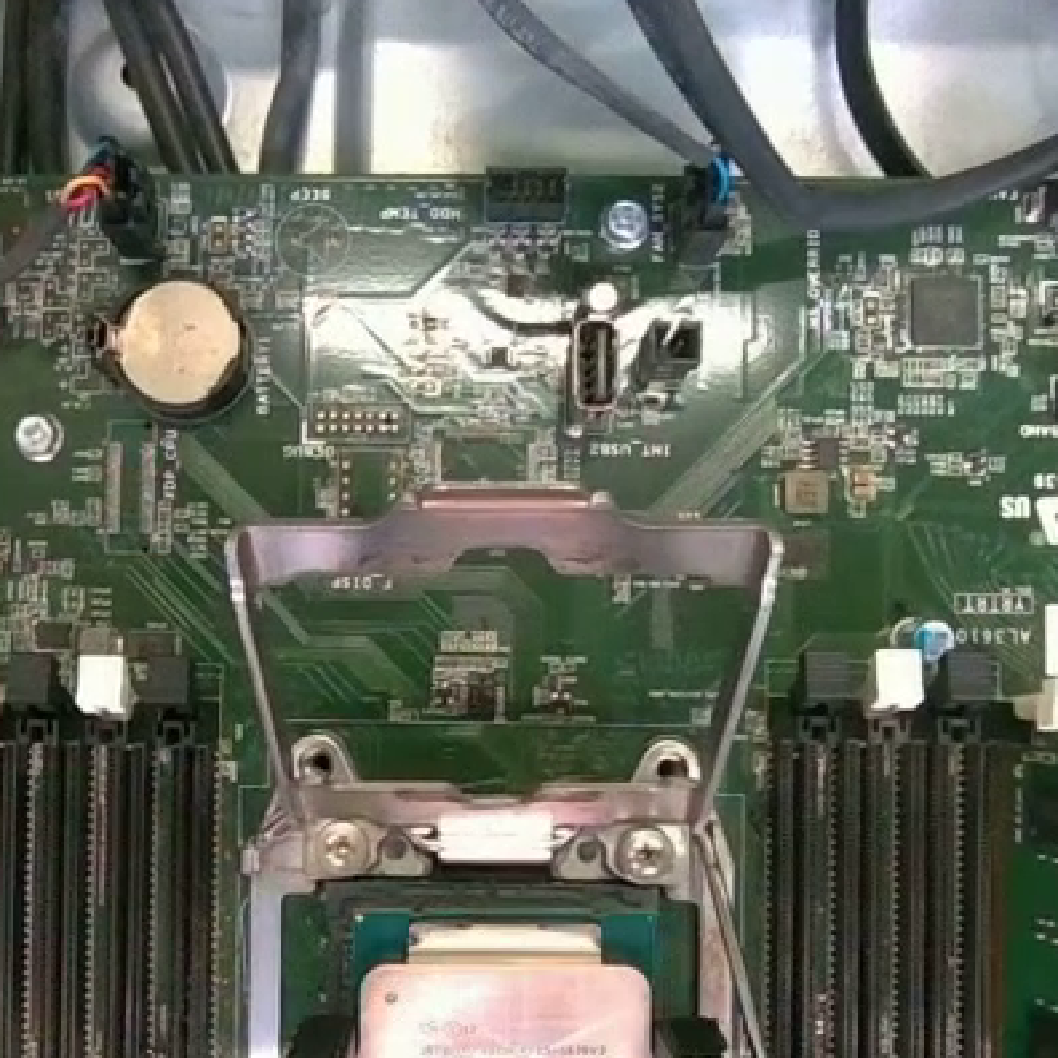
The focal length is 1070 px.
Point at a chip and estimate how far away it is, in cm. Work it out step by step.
Position in the image: (941, 297)
Edges: (944, 273), (944, 345)
Apparent size = 345 − 273 = 72 px
Physical size ≈ 1.2 cm
Depth = focal length × physical size / apparent size = 1070 × 1.2 / 72 = 17.8 cm
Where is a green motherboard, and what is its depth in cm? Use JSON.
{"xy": [1013, 426], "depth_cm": 16.9}
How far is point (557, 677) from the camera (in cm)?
16.9
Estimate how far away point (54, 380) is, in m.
0.172
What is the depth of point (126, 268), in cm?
17.2
